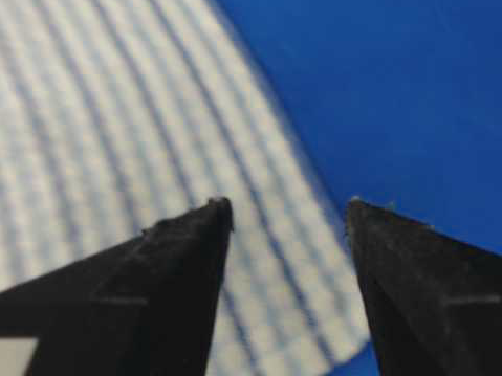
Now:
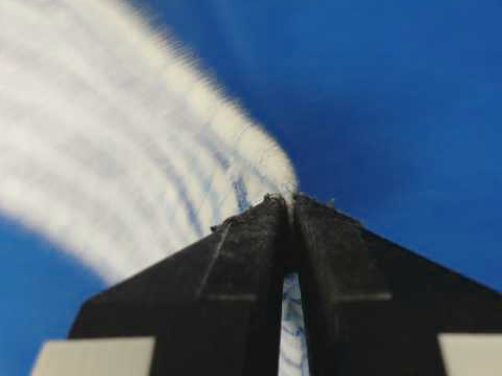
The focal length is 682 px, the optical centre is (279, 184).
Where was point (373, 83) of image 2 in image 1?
[339, 42]
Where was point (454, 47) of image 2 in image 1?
[424, 0]
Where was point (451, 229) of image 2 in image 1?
[435, 185]
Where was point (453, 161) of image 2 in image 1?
[432, 114]
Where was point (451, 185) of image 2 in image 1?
[431, 139]
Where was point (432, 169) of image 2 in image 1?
[409, 124]
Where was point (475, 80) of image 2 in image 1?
[450, 30]
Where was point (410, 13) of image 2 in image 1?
out of view
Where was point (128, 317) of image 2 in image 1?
on the gripper
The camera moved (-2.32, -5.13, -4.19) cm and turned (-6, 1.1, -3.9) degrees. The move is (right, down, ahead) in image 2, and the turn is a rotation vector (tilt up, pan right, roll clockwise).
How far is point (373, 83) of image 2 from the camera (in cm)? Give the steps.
In image 1: (339, 42)
Lens distortion: small
Corrected for the turn = (339, 42) rotated by (6, -1.1, 3.9) degrees = (340, -30)
Shift in y = -30 - 83 = -113 px
Pixels from centre = -30 - 184 = -214 px
Depth = (focal length · move down - pixels from centre · move ahead) / shift = (682 · (-5.13) - (-214) · (-4.19)) / (-113) = (-3498.66 - 896.66) / (-113) = -4395.32 / (-113) = 38.9 cm
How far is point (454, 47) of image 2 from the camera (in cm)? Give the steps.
In image 1: (424, 0)
Lens distortion: small
Corrected for the turn = (424, 0) rotated by (6, -1.1, 3.9) degrees = (430, -68)
Shift in y = -68 - 47 = -115 px
Pixels from centre = -68 - 184 = -252 px
Depth = (focal length · move down - pixels from centre · move ahead) / shift = (682 · (-5.13) - (-252) · (-4.19)) / (-115) = (-3498.66 - 1055.88) / (-115) = -4554.54 / (-115) = 39.6 cm
